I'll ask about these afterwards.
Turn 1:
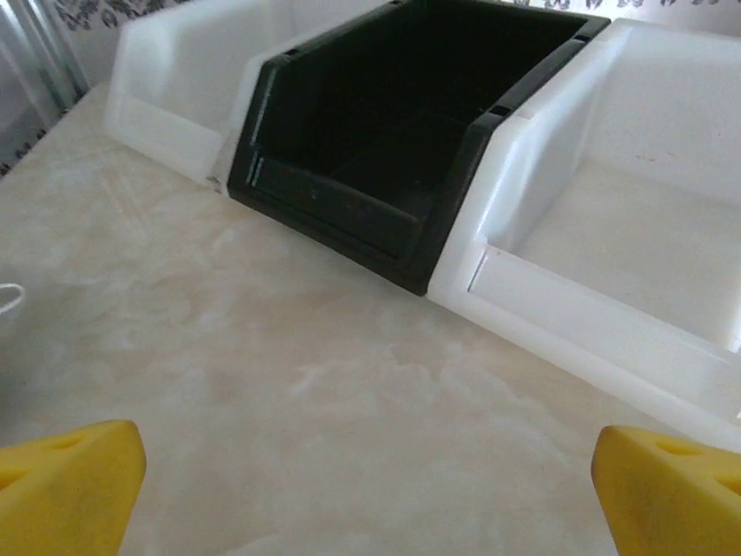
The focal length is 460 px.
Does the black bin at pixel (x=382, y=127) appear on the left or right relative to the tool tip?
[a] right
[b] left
a
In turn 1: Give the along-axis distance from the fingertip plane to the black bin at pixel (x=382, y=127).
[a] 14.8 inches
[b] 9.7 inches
b
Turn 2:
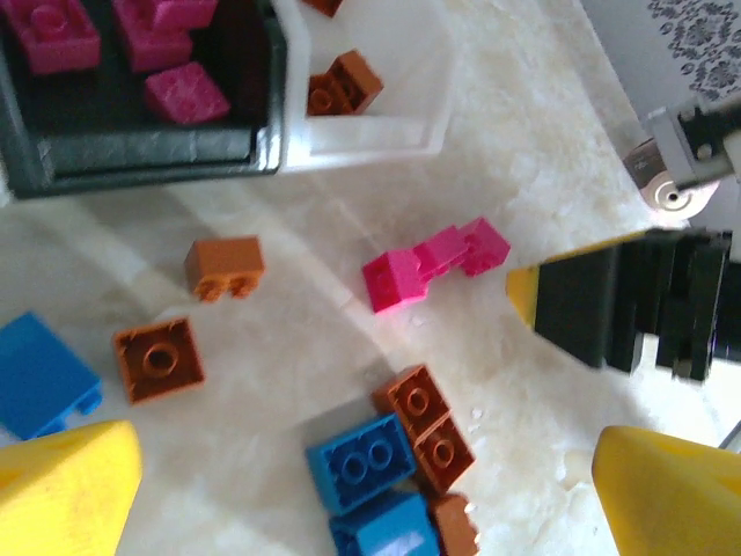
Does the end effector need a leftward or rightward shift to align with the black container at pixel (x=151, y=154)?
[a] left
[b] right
a
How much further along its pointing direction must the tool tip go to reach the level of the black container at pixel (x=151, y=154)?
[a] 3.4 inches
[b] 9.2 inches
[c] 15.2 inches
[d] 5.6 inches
d
